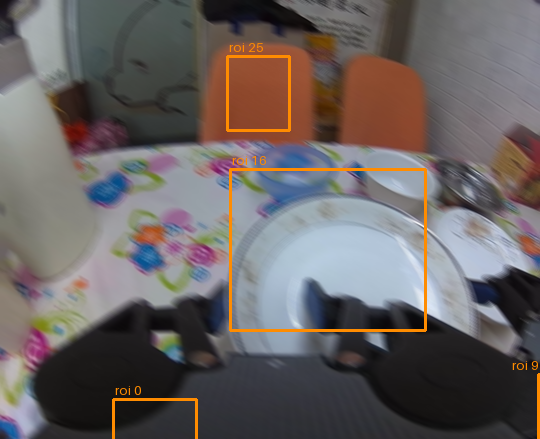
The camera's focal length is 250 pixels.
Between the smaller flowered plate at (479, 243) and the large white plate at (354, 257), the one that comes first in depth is the large white plate.
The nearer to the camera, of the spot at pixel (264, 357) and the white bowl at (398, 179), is the spot at pixel (264, 357).
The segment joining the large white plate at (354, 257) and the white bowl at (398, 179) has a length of 22.4 cm.
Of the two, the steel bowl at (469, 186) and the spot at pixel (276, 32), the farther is the spot at pixel (276, 32).
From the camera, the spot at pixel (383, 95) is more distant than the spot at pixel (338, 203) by 57.1 cm.
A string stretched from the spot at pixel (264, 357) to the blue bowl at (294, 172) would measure 29.7 cm.
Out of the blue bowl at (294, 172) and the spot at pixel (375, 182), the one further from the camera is the blue bowl at (294, 172).
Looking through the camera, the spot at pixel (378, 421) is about 3.7 cm away.
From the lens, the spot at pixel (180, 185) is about 32.5 cm away.
